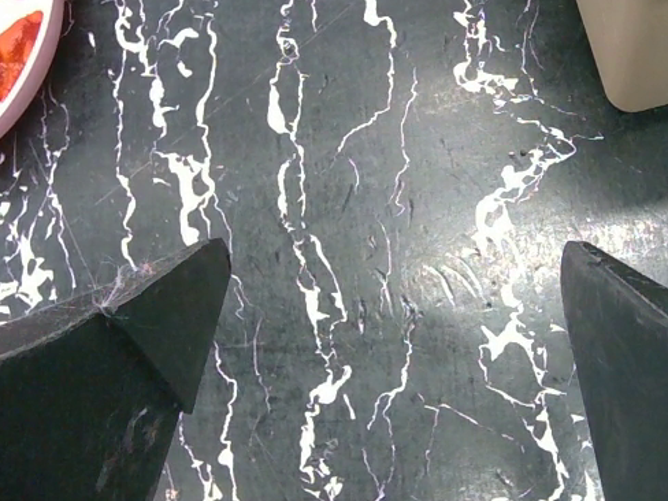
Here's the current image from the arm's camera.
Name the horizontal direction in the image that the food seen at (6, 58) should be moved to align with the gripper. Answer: right
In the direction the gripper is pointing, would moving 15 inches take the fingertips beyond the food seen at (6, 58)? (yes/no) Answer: Yes.
